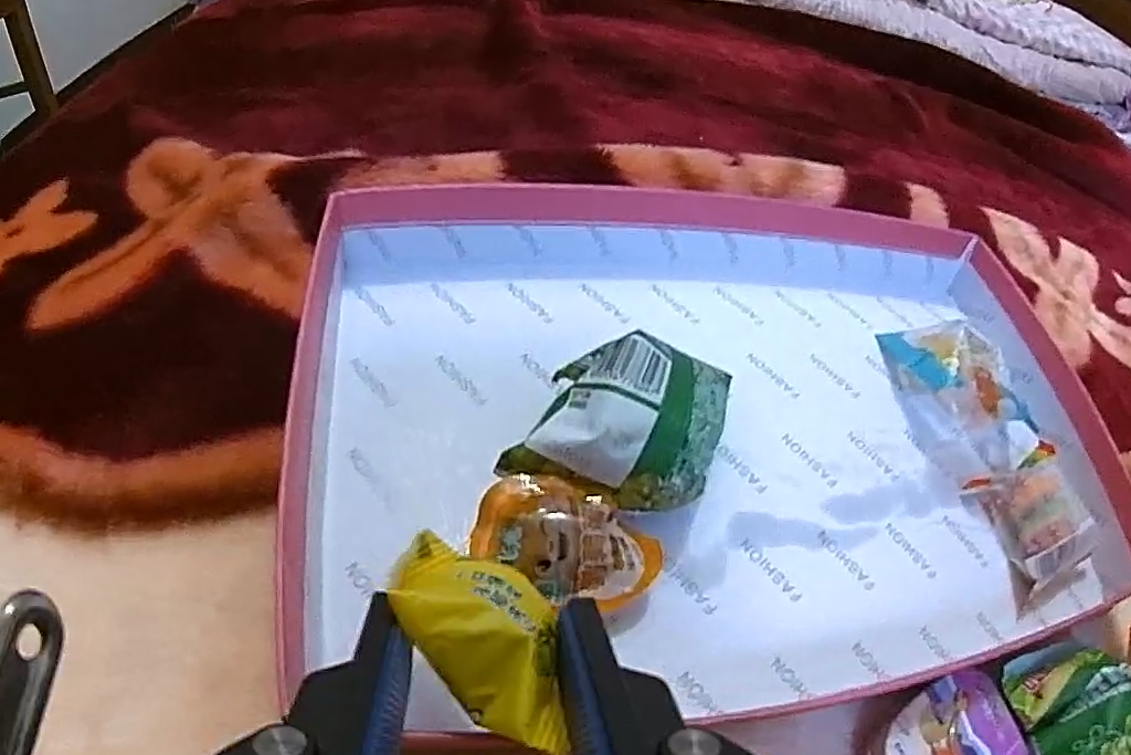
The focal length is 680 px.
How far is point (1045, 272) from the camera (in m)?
0.284
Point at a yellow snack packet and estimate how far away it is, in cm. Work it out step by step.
Pixel: (483, 626)
Edge pixels: (445, 682), (546, 599)
Apparent size = sqrt((546 - 445)^2 + (682 - 599)^2) = 131 px
Physical size ≈ 2.2 cm
Depth = focal length * physical size / apparent size = 680 * 2.2 / 131 = 11.4 cm
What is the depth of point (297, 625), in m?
0.138
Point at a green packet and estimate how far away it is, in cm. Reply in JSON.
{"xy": [636, 417], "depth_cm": 16.0}
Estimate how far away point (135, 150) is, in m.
0.306
